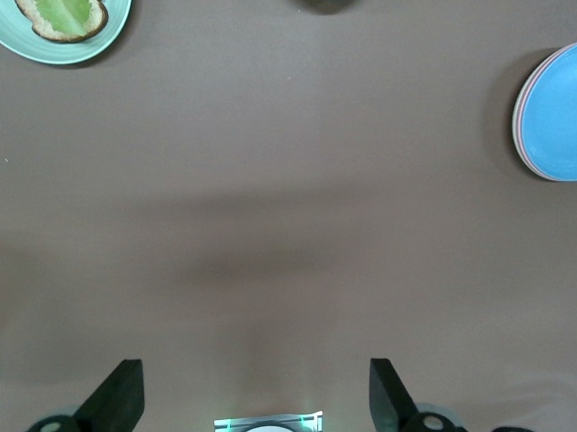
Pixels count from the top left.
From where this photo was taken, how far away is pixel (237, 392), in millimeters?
Approximately 658mm
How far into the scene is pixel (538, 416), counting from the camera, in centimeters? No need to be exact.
Approximately 74cm
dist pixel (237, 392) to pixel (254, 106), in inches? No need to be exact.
Approximately 19in
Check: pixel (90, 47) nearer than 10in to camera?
No
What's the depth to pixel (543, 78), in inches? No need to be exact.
Approximately 22in
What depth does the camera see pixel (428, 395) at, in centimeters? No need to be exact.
Approximately 70cm
